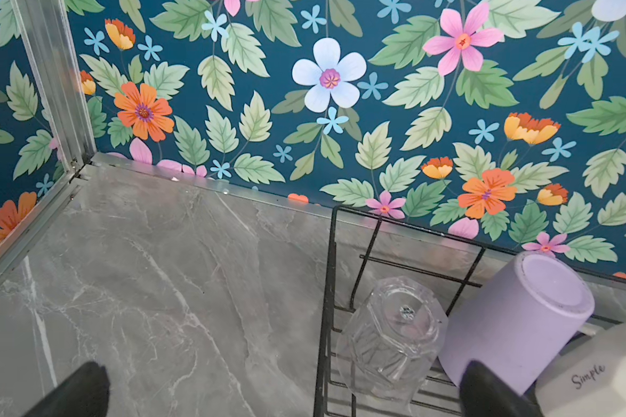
Query: Does the hand have to go higher or lower in its camera image to point at the white mug at x=624, y=387? Return JSON.
Result: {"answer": "down"}
Query: Is the lilac tumbler at x=513, y=315 leftward or rightward of the gripper? Return JSON.
Result: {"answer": "right"}
Query: How far sideways must you move the gripper to be aligned with the white mug at x=624, y=387 (inches)? Return JSON. Count left as positive.
Result: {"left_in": -10}
